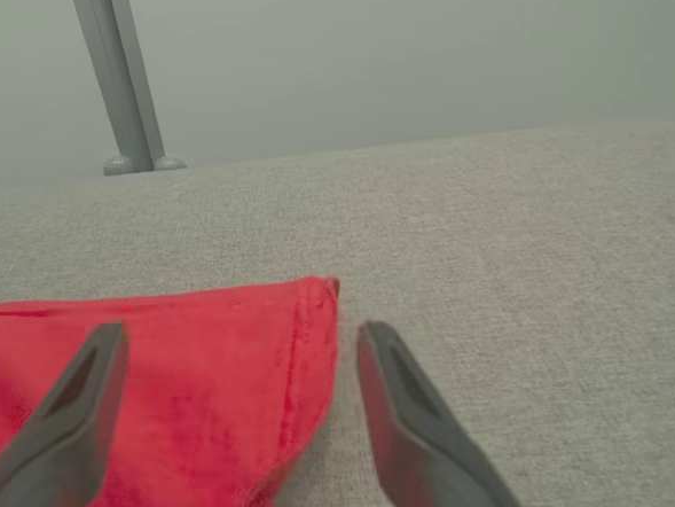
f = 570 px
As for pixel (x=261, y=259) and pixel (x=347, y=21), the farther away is pixel (x=347, y=21).
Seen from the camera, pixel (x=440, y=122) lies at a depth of 66.9 cm.
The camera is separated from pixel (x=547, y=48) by 63.4 cm.
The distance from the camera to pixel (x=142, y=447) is 16.6 cm.
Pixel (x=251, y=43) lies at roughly 59.7 cm from the camera.
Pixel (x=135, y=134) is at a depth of 65.8 cm.
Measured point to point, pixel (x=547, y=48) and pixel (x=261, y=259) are 49.2 cm apart.
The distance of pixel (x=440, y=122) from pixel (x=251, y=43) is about 22.7 cm.
